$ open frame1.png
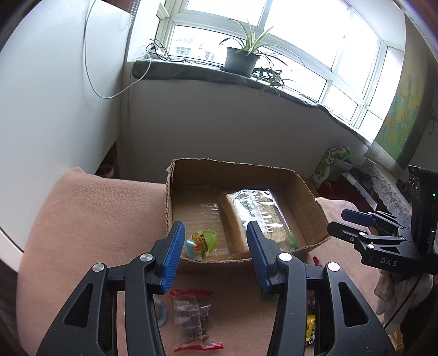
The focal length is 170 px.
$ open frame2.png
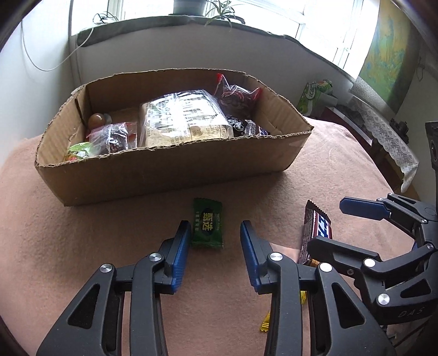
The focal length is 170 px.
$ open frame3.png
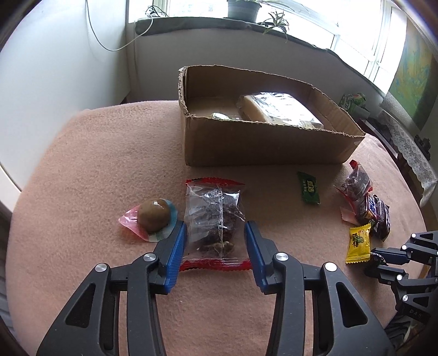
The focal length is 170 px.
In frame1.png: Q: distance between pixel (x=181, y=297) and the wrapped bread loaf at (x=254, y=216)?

15.5cm

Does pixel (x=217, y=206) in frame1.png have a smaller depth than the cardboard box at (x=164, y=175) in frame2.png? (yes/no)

no

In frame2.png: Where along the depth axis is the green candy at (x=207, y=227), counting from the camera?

13.2cm

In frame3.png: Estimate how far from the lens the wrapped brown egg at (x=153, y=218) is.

12.3cm

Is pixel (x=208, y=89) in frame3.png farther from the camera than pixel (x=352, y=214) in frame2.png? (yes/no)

yes

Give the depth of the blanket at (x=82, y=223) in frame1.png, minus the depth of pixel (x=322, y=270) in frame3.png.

13.3cm

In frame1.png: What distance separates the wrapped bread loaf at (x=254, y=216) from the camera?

24.6cm

